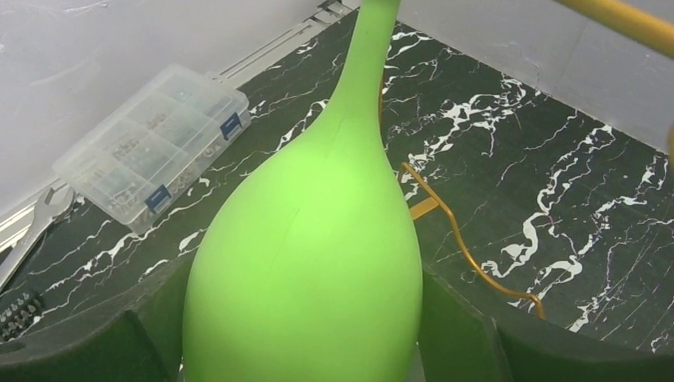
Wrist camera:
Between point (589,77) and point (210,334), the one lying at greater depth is point (589,77).
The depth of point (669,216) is 42.7 cm.
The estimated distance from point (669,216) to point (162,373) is 48.2 cm.
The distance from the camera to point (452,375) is 10.6 cm.
